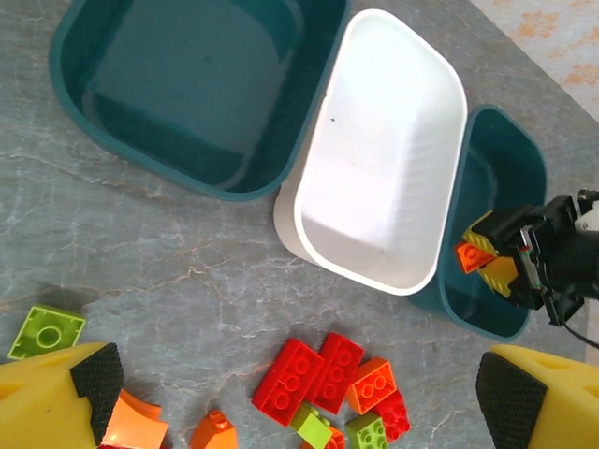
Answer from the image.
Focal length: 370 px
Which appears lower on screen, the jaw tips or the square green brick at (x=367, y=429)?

the square green brick at (x=367, y=429)

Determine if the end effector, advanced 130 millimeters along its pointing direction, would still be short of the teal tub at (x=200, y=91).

yep

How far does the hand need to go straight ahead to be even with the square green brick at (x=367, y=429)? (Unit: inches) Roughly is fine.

roughly 6 inches

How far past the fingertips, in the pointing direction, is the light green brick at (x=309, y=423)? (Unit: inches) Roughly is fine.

roughly 5 inches

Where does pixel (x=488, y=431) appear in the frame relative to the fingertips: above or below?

below

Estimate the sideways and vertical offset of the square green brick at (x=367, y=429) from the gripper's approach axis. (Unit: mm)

right by 65 millimeters, down by 254 millimeters

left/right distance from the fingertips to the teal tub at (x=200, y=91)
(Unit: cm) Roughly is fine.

left by 8 centimeters

